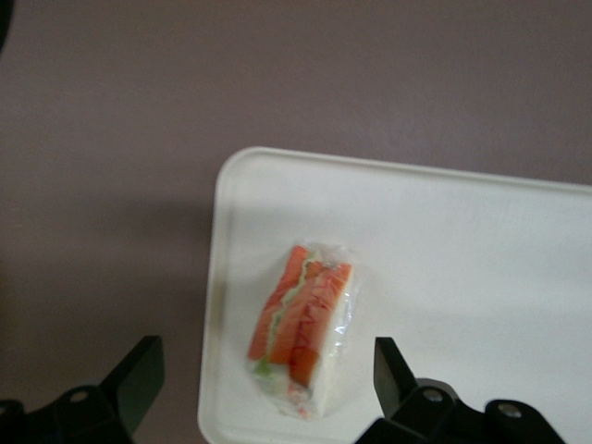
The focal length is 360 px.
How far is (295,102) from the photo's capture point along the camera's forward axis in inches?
11.28

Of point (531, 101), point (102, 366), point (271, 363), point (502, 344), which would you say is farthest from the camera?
point (102, 366)

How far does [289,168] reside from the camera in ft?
0.953

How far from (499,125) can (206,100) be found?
234 mm

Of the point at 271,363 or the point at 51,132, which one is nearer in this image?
the point at 271,363

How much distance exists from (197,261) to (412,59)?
239 mm

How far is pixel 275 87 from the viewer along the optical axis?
11.25 inches

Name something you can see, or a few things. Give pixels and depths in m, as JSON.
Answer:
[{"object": "sandwich", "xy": [303, 340], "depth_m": 0.215}]

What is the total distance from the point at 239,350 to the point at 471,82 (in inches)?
11.45

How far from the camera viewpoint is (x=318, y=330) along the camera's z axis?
0.226 metres

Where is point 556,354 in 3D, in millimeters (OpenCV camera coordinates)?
(218, 108, 302)

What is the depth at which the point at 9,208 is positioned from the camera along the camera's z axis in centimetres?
30.8

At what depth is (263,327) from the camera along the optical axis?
0.232 metres

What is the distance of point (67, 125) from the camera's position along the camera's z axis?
0.296m

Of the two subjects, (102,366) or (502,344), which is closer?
(502,344)

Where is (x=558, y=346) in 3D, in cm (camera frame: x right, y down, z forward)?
(21.9, 10.1, 30.1)

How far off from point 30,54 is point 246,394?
1.106ft

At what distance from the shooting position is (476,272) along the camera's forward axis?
295mm
